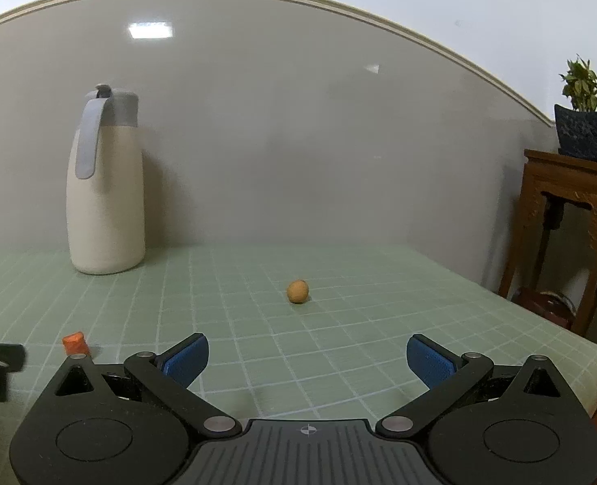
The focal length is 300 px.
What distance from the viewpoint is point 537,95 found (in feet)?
2.700

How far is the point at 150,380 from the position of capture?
71 millimetres

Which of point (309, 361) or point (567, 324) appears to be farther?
point (567, 324)

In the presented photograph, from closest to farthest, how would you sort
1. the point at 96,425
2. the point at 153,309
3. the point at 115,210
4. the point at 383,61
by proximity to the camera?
the point at 96,425 → the point at 153,309 → the point at 115,210 → the point at 383,61

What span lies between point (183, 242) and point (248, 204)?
146 mm

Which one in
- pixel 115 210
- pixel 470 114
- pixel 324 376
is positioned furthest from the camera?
pixel 470 114

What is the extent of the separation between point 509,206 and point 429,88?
0.524 meters

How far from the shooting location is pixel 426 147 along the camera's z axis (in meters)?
0.690

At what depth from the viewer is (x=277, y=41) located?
51.8cm

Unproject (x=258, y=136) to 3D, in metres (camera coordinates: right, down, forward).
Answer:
(-0.078, -0.205, 0.558)

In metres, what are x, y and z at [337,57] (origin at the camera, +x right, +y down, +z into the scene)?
(0.080, -0.401, 0.565)

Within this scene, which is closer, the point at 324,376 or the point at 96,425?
the point at 96,425

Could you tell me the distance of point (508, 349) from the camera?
0.272 metres

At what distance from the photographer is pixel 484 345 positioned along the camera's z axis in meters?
0.281

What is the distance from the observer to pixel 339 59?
1.863ft

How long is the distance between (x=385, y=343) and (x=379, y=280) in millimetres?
185

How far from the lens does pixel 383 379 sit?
23.2 centimetres

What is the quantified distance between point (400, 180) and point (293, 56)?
1.224 feet

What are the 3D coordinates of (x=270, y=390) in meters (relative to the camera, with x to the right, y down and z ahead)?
(-0.022, 0.112, 0.212)

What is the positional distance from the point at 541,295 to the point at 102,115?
1220mm

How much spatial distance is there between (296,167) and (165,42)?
1.225ft

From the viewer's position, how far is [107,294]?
32.7cm
